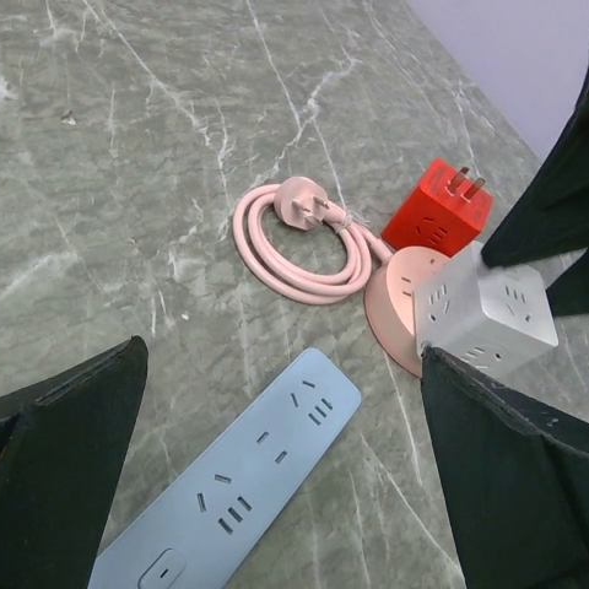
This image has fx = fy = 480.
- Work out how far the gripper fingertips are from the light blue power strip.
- 9.4 cm
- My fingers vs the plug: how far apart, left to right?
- right 10.5 cm
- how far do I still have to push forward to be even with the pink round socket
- 12.4 cm
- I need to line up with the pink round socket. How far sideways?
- right 6.7 cm
